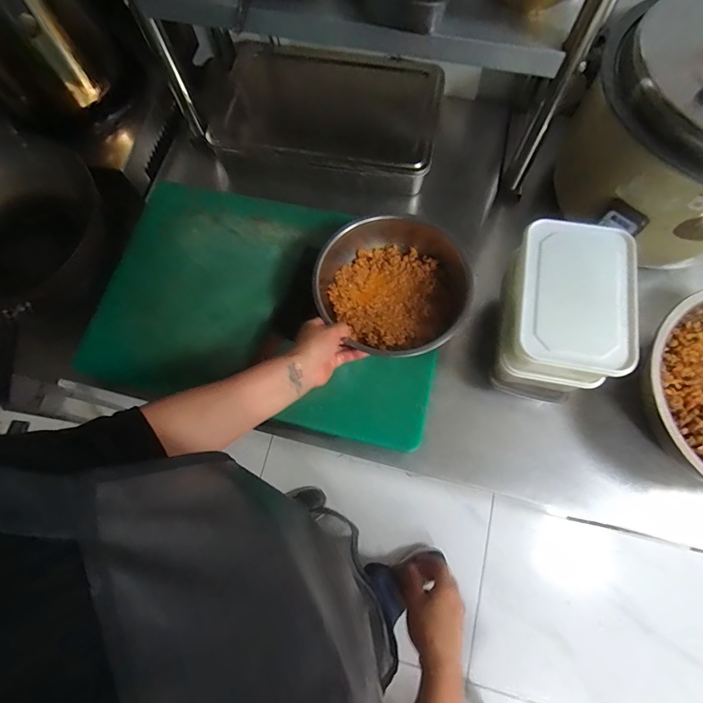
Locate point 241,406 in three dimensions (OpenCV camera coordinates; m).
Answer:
(-0.132, 0.066, 0.484)

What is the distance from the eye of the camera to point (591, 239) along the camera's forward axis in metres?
0.557

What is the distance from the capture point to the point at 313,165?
0.765 m

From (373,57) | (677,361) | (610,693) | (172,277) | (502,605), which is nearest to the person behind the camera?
(677,361)

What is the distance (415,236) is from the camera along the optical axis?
764 mm

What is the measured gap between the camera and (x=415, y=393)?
0.647 meters

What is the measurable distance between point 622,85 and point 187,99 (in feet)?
2.488

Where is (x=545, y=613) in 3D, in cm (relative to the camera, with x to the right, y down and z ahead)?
(70.5, 95.2, 146.5)

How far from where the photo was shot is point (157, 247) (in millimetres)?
770

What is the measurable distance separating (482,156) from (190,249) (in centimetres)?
72.5

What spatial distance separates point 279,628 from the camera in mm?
254

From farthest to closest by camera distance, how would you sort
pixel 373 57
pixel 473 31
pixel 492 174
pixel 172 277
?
pixel 492 174, pixel 373 57, pixel 172 277, pixel 473 31

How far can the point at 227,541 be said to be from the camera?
27.2 cm

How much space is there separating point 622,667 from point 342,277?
5.149 feet

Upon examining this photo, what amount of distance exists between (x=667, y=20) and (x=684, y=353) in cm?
48.7

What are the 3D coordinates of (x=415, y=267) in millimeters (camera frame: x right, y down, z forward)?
(111, -146, 704)

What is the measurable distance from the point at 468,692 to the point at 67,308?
1.537 metres

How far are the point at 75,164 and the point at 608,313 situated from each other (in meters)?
0.960

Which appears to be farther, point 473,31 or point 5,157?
point 5,157

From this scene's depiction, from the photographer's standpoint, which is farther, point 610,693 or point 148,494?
point 610,693

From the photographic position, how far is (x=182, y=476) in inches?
10.67

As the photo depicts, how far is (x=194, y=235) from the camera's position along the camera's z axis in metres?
0.784

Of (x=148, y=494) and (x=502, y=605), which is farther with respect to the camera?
(x=502, y=605)
